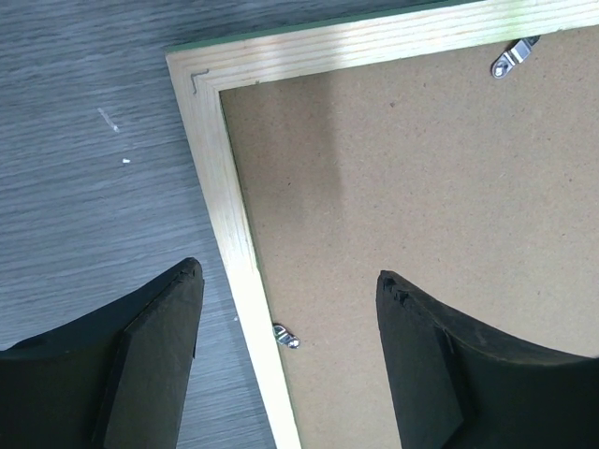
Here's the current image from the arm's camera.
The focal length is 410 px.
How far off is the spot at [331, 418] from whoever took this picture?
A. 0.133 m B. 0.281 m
B

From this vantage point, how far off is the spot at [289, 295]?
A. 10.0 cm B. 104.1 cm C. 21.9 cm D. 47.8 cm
C

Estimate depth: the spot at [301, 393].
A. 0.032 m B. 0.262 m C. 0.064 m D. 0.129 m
B

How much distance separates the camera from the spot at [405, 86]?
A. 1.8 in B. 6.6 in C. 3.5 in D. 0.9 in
B

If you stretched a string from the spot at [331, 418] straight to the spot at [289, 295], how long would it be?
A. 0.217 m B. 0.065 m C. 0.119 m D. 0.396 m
C

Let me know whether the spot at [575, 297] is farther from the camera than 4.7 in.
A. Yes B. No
A

